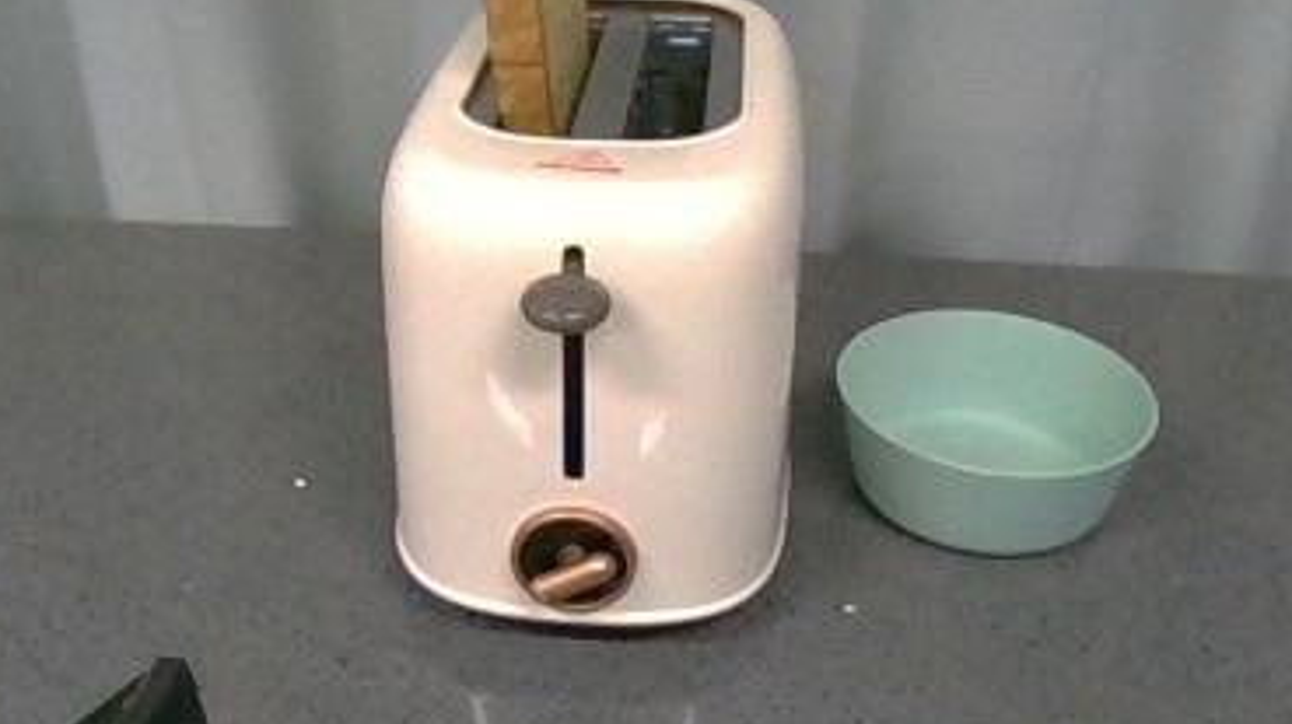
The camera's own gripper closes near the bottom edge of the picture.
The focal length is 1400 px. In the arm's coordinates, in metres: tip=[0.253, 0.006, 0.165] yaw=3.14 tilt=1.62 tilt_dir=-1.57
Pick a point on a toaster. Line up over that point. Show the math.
Toaster: pixel (593, 285)
Spot straight below the gripper: below the picture
Error right in the picture ≈ -0.014 m
Error up in the picture ≈ 0.278 m
Picture right, in the arm's axes = (cos(yaw), sin(yaw)) = (cos(3.14), sin(3.14)) = (-1.000, 0.002)
Picture up, in the arm's axes = (-sin(yaw), cos(yaw)) = (-0.002, -1.000)
Move = error right × picture right + error up × picture up = -0.014 × (-1.000, 0.002) + 0.278 × (-0.002, -1.000) = (0.013, -0.278) m
Goal = tip + move = (0.253, 0.006) + (0.013, -0.278) = (0.266, -0.272) m
Distance to move = √(0.013² + (-0.278)²) = 0.278 m
Already lined up (within 0.02 m)? 0.278 ≥ 0.02, so no
